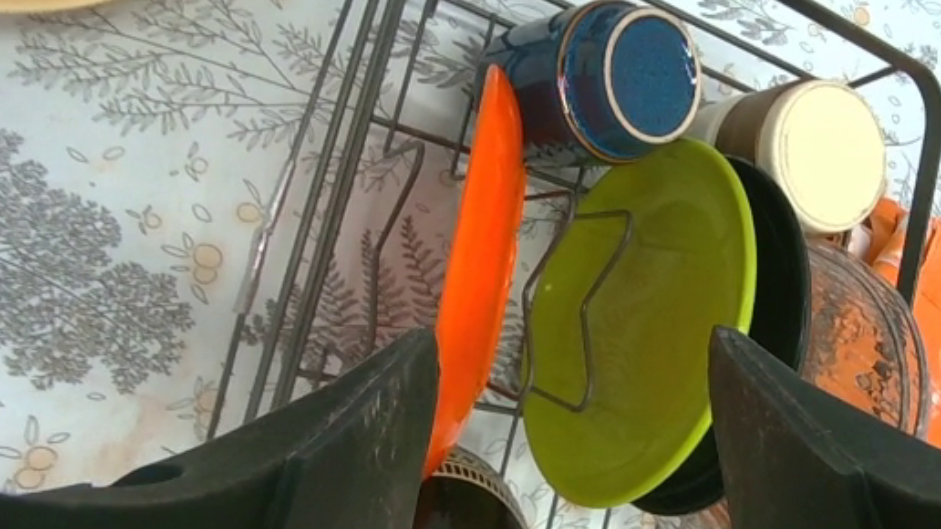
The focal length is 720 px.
Q1. If the green plate at pixel (681, 281) must leave the photo by the nearest side, which way does it travel, right or left?
A1. right

Q2. To drag the green plate at pixel (681, 281) away from the centre of the photo, which way should it be pulled, left or right?
A2. right

